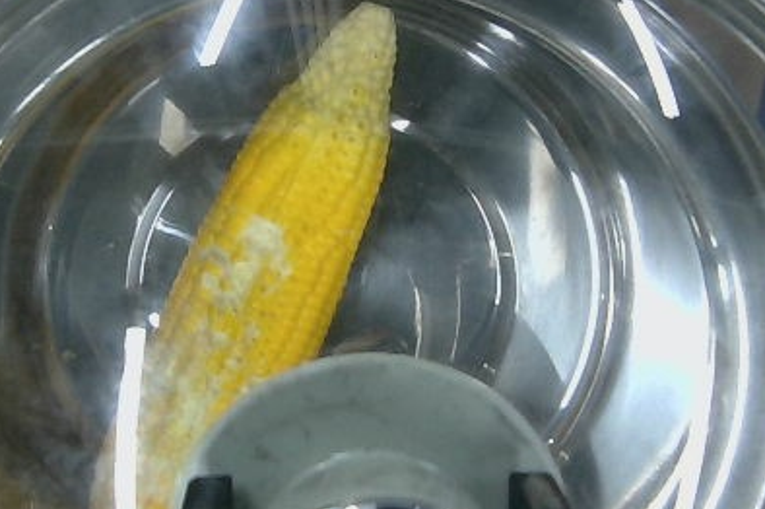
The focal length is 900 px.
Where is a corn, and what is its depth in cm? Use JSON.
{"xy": [263, 276], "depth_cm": 25.5}
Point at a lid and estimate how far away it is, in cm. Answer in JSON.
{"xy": [80, 158], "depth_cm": 24.7}
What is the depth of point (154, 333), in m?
0.268
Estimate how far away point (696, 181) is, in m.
0.226
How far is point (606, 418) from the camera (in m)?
0.274
